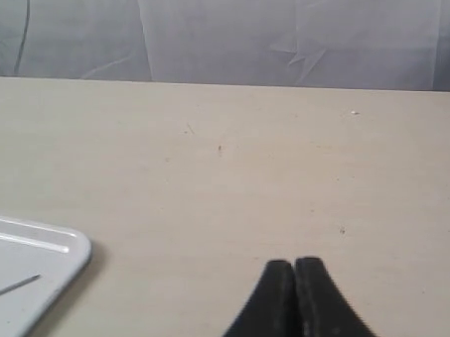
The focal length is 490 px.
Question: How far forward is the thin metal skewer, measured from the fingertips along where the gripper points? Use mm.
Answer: 203 millimetres

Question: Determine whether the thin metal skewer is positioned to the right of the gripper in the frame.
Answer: no

